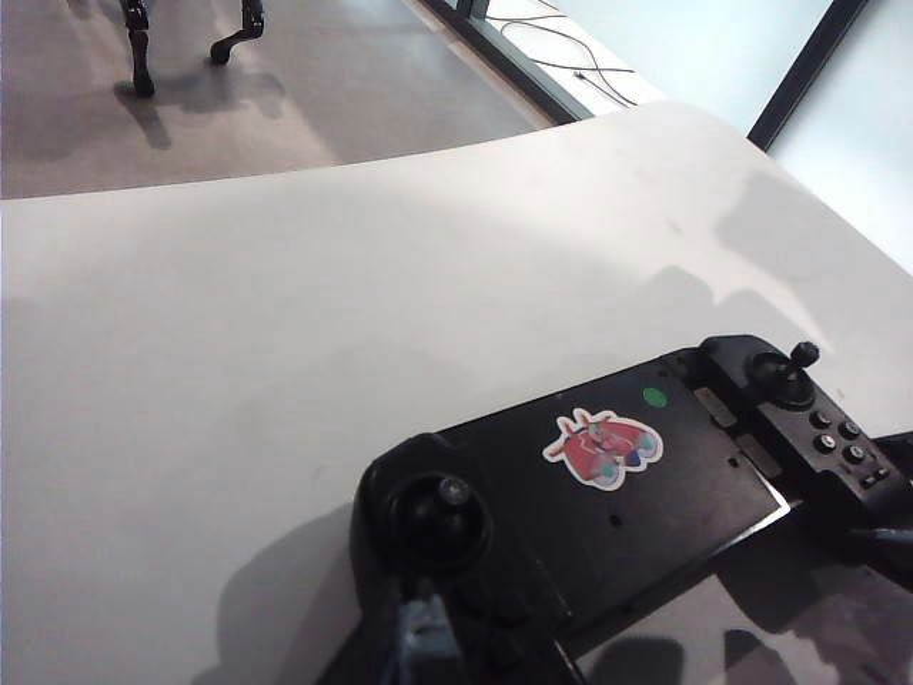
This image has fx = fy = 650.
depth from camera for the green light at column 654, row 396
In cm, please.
approx. 27.1cm
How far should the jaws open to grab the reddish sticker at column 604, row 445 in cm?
approx. 3.4cm
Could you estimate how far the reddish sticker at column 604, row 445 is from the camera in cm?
approx. 24.6cm
